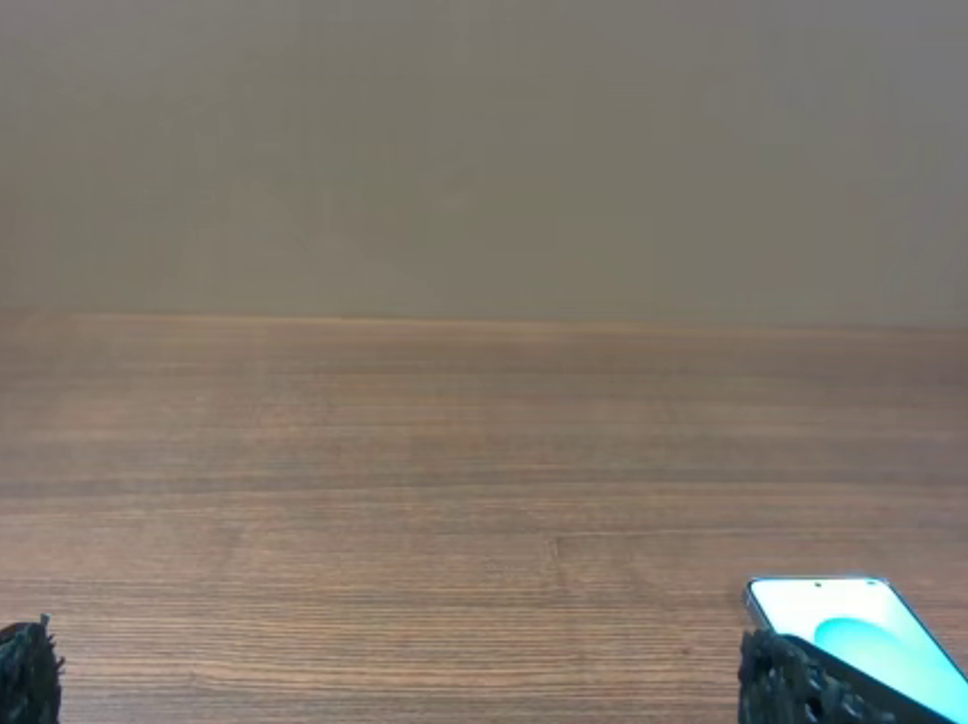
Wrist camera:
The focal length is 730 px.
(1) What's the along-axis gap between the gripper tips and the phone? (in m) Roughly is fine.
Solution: 0.19 m from the fingertips.
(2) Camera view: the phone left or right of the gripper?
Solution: Right, I think.
